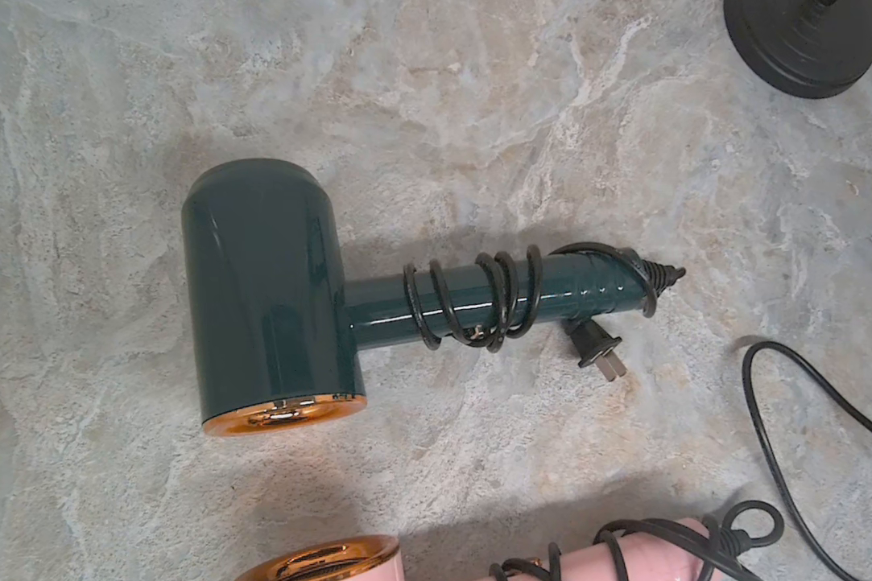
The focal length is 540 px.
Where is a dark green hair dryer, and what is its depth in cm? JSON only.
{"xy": [282, 319], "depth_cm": 23.1}
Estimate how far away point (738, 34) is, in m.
0.370
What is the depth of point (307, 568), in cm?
23.2
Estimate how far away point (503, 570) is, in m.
0.250
